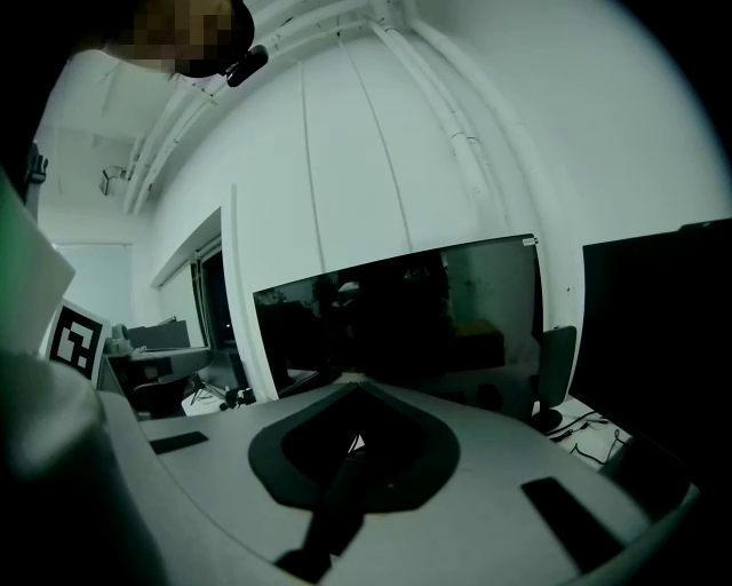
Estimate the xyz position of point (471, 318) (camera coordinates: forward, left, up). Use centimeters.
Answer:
(24.9, -17.1, -3.5)

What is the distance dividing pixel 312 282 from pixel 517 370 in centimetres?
41.6

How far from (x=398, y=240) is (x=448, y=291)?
29.5 centimetres

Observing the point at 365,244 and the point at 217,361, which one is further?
the point at 217,361

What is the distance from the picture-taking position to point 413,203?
47.9 cm

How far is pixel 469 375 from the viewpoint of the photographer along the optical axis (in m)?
0.256

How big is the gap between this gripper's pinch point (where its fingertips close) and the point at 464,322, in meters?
0.223

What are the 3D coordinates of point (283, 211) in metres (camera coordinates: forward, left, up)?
(0.614, 0.329, 0.344)

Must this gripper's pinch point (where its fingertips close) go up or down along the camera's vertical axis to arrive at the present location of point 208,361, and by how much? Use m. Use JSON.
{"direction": "down", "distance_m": 0.304}

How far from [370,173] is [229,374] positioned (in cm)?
105.3

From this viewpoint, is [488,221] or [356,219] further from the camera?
[356,219]

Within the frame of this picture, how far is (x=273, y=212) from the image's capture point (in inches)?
24.67

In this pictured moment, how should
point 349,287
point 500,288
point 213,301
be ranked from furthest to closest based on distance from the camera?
point 213,301 → point 349,287 → point 500,288

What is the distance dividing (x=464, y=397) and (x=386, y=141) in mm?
763

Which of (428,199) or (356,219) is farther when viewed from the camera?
(356,219)

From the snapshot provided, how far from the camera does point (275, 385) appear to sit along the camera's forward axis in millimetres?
419

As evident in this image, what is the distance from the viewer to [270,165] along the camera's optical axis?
61.9cm

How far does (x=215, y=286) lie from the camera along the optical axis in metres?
1.148

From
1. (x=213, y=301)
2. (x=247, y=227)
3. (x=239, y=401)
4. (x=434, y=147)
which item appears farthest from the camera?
(x=213, y=301)

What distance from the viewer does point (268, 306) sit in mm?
390

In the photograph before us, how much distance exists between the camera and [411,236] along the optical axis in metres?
0.492

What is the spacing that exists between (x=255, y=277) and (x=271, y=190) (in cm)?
38.7

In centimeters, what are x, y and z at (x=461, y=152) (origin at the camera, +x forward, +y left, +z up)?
(34.8, -25.9, 38.8)

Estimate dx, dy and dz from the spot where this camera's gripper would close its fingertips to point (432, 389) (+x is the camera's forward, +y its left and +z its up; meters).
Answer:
(0.173, -0.130, -0.116)

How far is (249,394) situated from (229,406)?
113 mm

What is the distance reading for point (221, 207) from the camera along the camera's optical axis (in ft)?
2.343

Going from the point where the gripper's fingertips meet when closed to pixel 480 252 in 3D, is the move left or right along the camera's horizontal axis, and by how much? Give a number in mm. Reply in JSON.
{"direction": "right", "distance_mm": 187}
